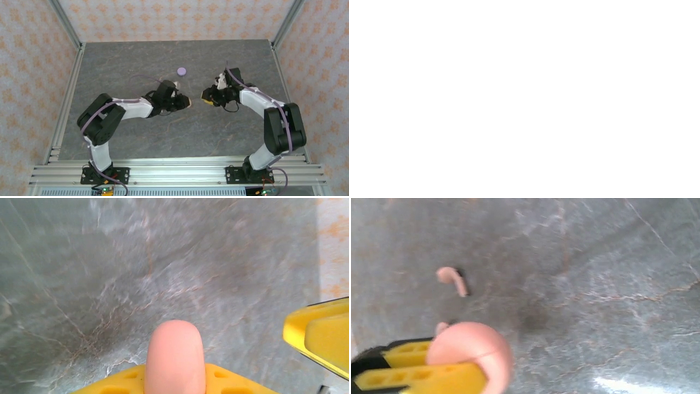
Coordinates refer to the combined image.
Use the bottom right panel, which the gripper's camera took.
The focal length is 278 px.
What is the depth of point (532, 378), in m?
0.205
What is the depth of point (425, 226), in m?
0.271
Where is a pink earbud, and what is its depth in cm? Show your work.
Pixel: (452, 277)
Endpoints: (438, 268), (467, 289)
Size in the image = √((467 - 438)² + (289 - 268)²) = 36 px
Actual size ≈ 3.1 cm
Depth = focal length · actual size / size in the image = 278 · 3.1 / 36 = 23.9 cm
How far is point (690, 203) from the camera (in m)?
0.110
